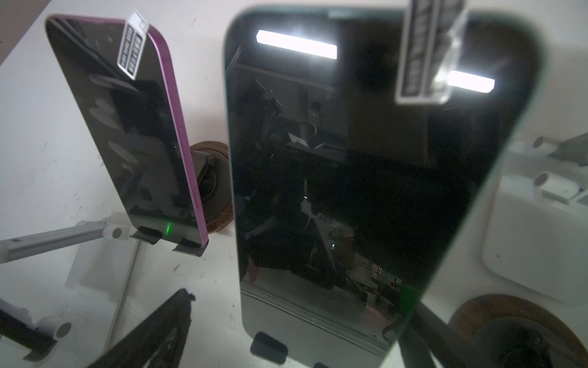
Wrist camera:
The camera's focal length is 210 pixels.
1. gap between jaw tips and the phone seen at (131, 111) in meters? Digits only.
0.131
